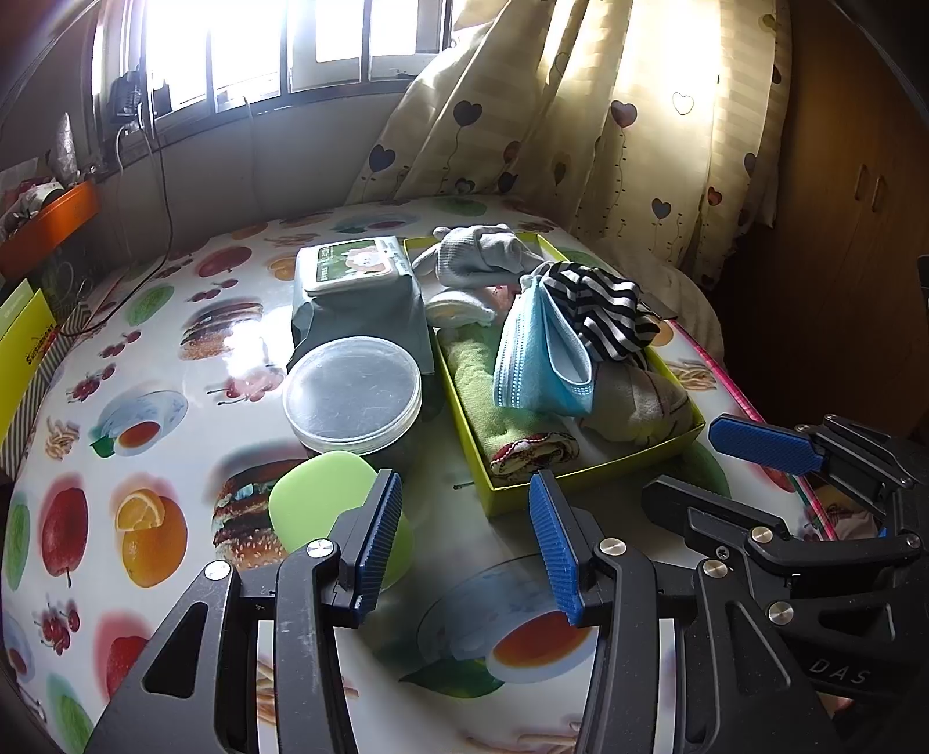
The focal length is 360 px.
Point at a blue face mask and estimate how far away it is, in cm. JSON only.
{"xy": [543, 370], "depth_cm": 18.0}
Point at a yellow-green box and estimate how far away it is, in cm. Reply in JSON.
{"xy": [498, 501], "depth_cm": 16.9}
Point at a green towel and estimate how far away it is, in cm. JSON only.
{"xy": [517, 441], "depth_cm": 17.2}
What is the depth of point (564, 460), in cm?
19.4
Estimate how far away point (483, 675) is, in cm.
12.5
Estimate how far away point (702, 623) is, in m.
0.049
